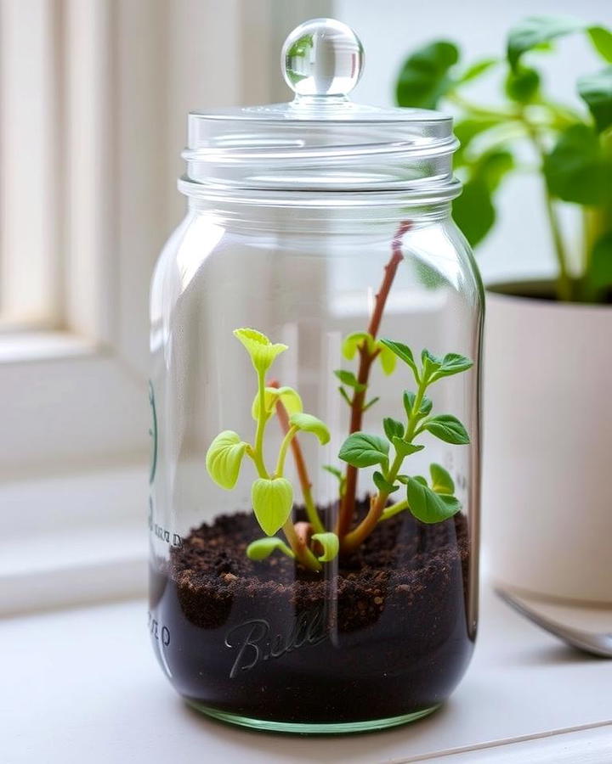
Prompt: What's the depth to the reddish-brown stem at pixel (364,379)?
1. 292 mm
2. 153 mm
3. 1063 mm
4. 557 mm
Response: 4.

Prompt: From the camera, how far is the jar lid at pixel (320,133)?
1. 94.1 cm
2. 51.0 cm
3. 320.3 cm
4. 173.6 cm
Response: 2.

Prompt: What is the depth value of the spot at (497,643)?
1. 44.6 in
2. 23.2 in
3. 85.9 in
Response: 2.

